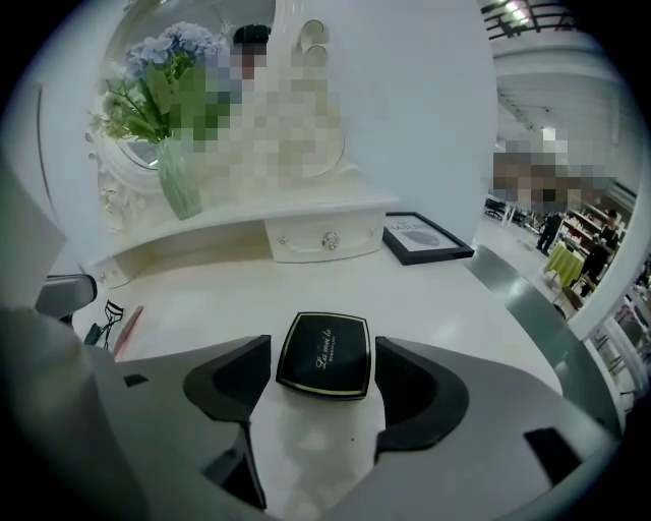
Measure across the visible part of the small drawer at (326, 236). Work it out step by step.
Real size ≈ 16.8 cm
Edges: (269, 243), (382, 230)
Size in the image = √((382 - 269)² + (243 - 230)²) = 114 px
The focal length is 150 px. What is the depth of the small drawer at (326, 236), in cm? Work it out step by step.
Depth = focal length · real size / size in the image = 150 · 16.8 / 114 = 22.1 cm
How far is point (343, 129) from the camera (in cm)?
21.7
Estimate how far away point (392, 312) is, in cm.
14.9
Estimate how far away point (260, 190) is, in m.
0.266
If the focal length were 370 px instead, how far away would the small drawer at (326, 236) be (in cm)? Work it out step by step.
Depth = focal length · real size / size in the image = 370 · 16.8 / 114 = 54.5 cm
